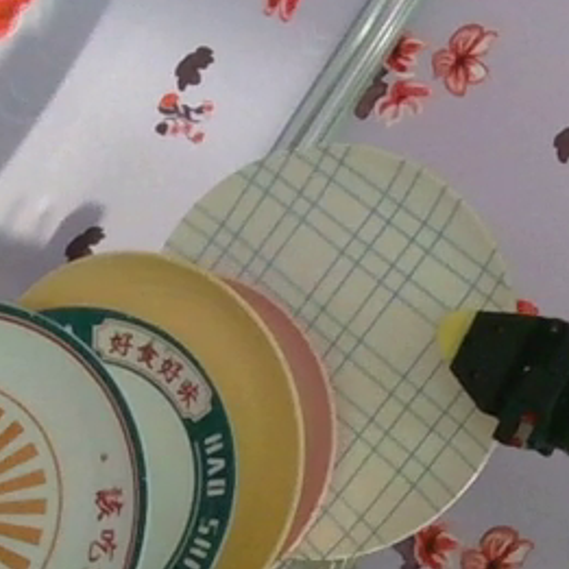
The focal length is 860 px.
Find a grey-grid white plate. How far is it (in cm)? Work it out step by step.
Pixel: (349, 334)
Edge pixels: (296, 152), (434, 515)
Size in the image = √((434 − 296)² + (515 − 152)²) = 388 px
Physical size ≈ 24.0 cm
Distance = focal length × physical size / size in the image = 860 × 24.0 / 388 = 53.2 cm
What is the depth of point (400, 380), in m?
0.513
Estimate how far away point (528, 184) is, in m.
0.769
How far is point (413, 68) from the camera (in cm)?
83.3
